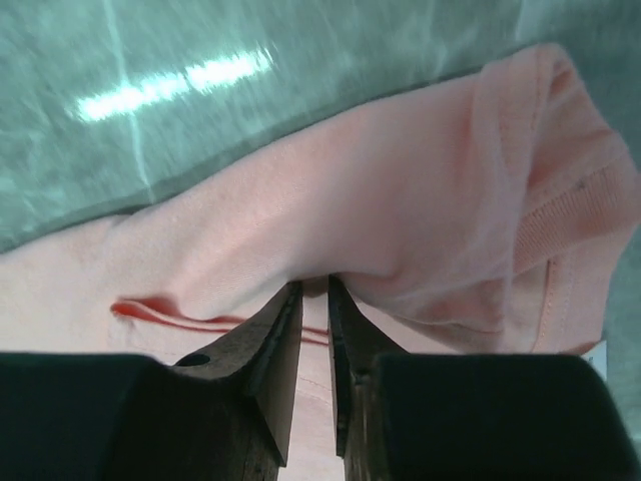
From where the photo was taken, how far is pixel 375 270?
0.136m

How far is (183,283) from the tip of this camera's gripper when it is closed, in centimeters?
5.1

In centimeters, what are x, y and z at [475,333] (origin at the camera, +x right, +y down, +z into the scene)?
(5.3, 3.5, 14.3)

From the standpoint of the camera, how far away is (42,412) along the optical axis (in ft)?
0.102

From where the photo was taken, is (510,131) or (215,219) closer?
(510,131)

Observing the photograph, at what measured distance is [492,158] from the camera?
0.116 m

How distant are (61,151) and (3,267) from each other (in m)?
0.064

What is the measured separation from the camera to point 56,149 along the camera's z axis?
0.138 m

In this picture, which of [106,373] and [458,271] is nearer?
[106,373]

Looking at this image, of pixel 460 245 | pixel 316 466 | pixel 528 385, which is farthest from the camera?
pixel 316 466

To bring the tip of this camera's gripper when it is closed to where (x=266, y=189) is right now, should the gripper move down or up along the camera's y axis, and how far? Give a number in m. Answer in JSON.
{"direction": "up", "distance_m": 0.035}

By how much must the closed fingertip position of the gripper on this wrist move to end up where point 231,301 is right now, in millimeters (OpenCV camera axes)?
(-32, 6, 3)

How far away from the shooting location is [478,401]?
3.2cm

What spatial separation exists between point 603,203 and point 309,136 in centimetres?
9.2

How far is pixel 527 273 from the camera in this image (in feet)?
0.433

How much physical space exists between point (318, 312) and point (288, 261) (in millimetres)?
27

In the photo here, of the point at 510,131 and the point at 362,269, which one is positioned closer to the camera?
the point at 510,131

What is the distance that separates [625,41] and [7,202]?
0.703 ft

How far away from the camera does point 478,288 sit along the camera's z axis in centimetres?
13.5

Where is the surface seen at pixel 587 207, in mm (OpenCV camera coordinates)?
(79, -9, 119)

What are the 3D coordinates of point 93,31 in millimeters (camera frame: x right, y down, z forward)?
(-71, -63, 118)

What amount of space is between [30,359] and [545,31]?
0.133 meters

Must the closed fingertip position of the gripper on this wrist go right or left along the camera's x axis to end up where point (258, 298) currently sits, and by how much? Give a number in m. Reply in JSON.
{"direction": "left", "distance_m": 0.022}

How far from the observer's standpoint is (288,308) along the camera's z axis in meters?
0.112

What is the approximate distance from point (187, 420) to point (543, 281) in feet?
0.415

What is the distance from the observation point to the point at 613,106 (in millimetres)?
116

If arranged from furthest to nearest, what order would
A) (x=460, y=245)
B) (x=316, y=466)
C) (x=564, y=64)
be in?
1. (x=316, y=466)
2. (x=460, y=245)
3. (x=564, y=64)
